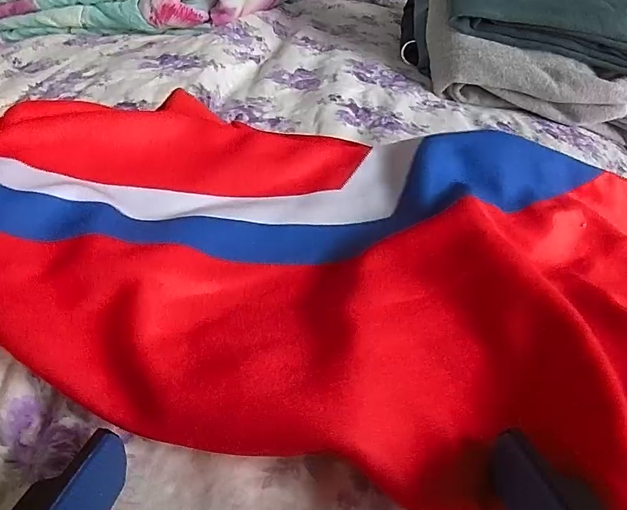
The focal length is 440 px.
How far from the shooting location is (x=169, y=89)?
254mm

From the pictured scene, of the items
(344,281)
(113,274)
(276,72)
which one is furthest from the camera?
(276,72)

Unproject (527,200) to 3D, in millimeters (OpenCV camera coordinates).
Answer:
(103, -29, 197)

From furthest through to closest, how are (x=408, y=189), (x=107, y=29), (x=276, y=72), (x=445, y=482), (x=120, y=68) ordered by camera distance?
(x=107, y=29), (x=276, y=72), (x=120, y=68), (x=408, y=189), (x=445, y=482)

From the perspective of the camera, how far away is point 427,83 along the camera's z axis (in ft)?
1.175

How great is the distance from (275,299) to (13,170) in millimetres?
99

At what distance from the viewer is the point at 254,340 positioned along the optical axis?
11.5 cm

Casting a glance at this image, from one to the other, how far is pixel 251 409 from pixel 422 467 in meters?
0.045

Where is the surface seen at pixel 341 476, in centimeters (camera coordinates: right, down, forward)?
(0.8, 5.8, 10.6)

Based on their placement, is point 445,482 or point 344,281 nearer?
point 445,482

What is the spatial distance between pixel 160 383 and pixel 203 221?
65 millimetres

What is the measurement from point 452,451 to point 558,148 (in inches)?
10.70

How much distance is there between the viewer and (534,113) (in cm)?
33.9

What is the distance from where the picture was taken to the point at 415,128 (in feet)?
0.897

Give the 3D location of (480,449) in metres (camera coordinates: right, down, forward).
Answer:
(0.044, 0.050, 0.102)

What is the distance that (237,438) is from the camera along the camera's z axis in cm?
9.6

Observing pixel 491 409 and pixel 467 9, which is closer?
pixel 491 409

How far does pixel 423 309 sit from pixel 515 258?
41 millimetres

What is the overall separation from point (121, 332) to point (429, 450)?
85 mm

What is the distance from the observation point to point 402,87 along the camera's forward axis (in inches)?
13.12

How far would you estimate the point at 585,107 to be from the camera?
31.2cm

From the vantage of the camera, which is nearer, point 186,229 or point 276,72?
point 186,229

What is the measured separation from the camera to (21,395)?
10.4cm
